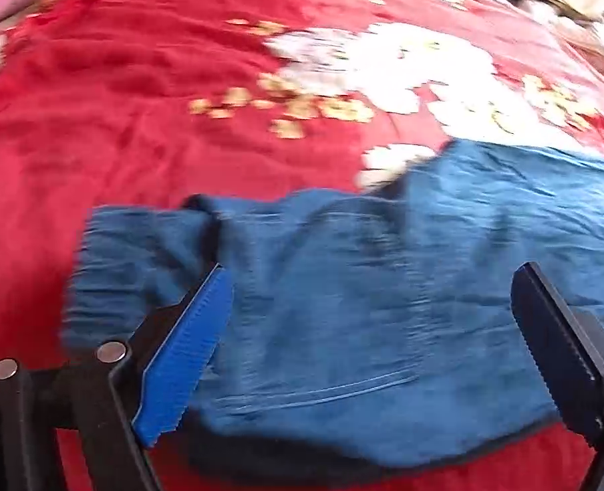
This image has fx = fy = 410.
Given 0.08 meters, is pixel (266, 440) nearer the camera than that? No
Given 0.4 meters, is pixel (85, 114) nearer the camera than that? Yes
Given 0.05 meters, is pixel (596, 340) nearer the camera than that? No
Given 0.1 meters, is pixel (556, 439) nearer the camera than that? No
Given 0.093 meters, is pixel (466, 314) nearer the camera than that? No
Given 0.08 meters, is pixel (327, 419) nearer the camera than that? No
